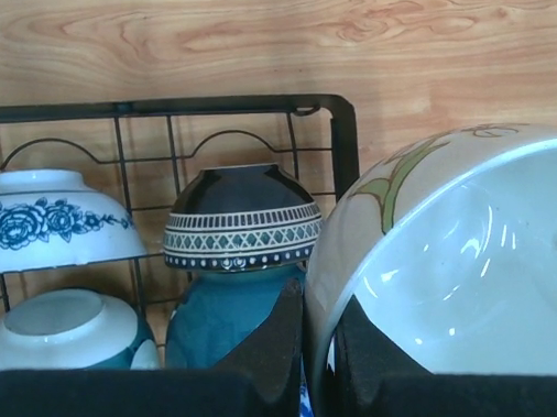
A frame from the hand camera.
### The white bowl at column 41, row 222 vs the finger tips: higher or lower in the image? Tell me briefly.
In the image, the white bowl at column 41, row 222 appears higher than the finger tips.

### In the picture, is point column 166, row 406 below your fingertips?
Yes.

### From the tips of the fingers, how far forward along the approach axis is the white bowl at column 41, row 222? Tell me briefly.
8.0 cm ahead.

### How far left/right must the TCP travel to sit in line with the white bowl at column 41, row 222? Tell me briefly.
Around 15.0 cm to the left.

